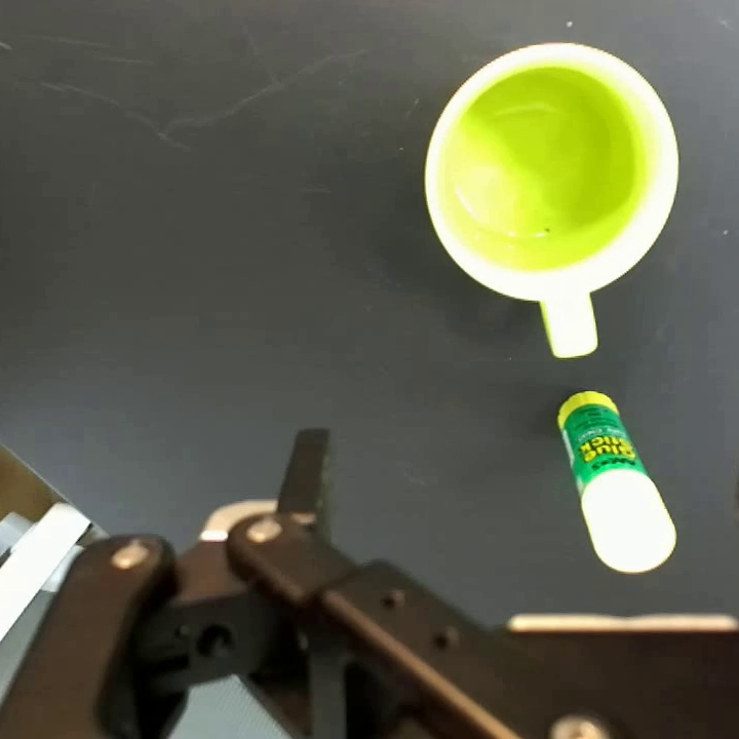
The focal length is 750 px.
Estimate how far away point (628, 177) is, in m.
0.304
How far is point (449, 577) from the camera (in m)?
0.435
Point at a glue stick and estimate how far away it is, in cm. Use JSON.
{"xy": [601, 463], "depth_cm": 31.6}
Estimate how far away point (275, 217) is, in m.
0.365
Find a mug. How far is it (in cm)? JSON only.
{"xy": [546, 173], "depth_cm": 34.4}
